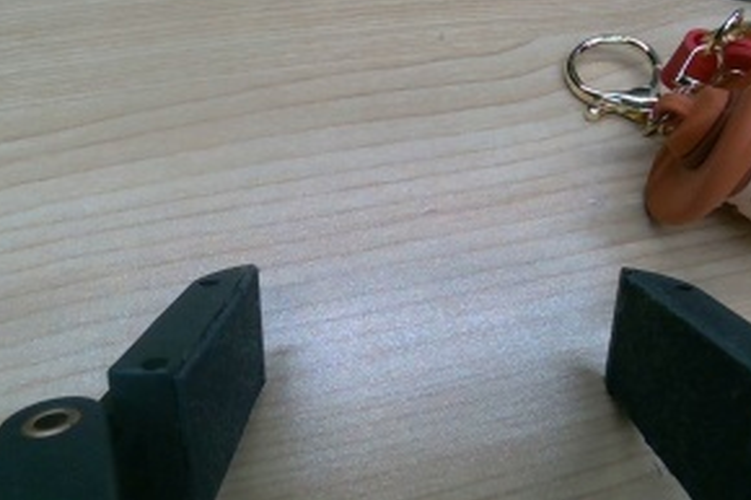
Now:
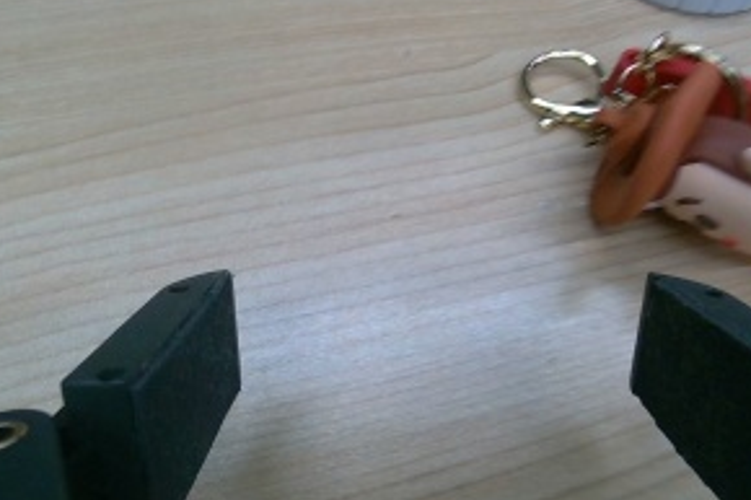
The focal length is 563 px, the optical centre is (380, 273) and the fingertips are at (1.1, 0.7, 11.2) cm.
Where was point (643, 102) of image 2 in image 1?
[712, 87]
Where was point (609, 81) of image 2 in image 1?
[670, 66]
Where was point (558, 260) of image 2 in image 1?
[611, 263]
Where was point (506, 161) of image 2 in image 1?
[551, 154]
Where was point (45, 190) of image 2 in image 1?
[46, 177]
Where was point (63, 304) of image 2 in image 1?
[62, 302]
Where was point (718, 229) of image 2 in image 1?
out of view
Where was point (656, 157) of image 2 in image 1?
[738, 146]
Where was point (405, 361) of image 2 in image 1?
[443, 373]
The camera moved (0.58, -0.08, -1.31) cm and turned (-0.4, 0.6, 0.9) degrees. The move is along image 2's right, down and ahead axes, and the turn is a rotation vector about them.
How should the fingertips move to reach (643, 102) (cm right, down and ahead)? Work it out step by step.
In image 1: (712, 87)
Lens distortion: small
With the camera's turn undone = (712, 87) rotated by (0.4, -0.6, -0.9) degrees = (702, 79)
Parallax in x = 702 − 643 = 59 px
Pixels from centre = 702 − 380 = 322 px
Depth = (focal length × move right − pixels from centre × move ahead) / parallax = (563 × 0.58 − 322 × (-1.31)) / 59 = (326.54 − (-421.82)) / 59 = 748.36 / 59 = 12.7 cm
Right of the camera = (x − centre x) × depth / focal length = (643 − 380) × 12.7 / 563 = 5.9 cm
Down from the camera = (y − centre y) × depth / focal length = (102 − 273) × 12.7 / 563 = -3.9 cm
Offset = (right, down, depth) − fingertips = (5.9, -3.9, 12.7) − (1.1, 0.7, 11.2) = (4.8, -4.6, 1.5) cm
Between the fingers? no
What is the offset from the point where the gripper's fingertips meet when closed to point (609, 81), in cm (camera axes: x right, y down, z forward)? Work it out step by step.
In image 1: (670, 66)
Lens distortion: small
With the camera's turn undone = (670, 66) rotated by (0.4, -0.6, -0.9) degrees = (660, 58)
Parallax in x = 660 − 609 = 51 px
Pixels from centre = 660 − 380 = 280 px
Depth = (focal length × move right − pixels from centre × move ahead) / parallax = (563 × 0.58 − 280 × (-1.31)) / 51 = (326.54 − (-366.8)) / 51 = 693.34 / 51 = 13.6 cm
Right of the camera = (x − centre x) × depth / focal length = (609 − 380) × 13.6 / 563 = 5.5 cm
Down from the camera = (y − centre y) × depth / focal length = (81 − 273) × 13.6 / 563 = -4.6 cm
Offset = (right, down, depth) − fingertips = (5.5, -4.6, 13.6) − (1.1, 0.7, 11.2) = (4.4, -5.3, 2.4) cm
Between the fingers? no
